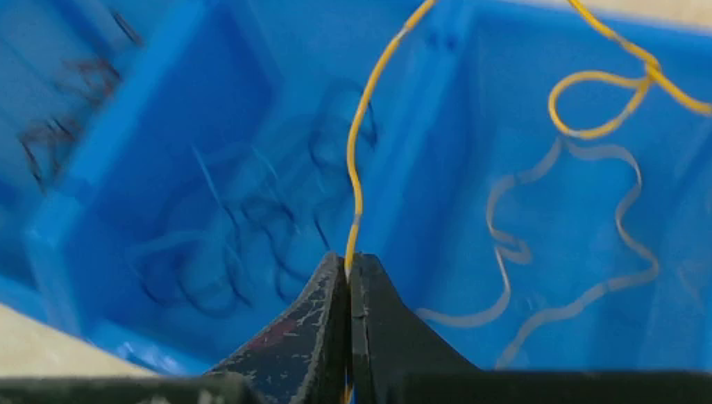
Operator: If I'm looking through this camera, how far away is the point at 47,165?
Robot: Approximately 44.7 centimeters.
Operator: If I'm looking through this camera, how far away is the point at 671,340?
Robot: Approximately 27.6 centimeters.
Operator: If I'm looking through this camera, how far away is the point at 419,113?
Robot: Approximately 28.9 centimeters.
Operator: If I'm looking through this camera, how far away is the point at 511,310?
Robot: Approximately 34.9 centimeters.
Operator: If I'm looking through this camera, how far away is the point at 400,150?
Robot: Approximately 28.2 centimeters.
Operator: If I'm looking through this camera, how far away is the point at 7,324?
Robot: Approximately 41.1 centimeters.
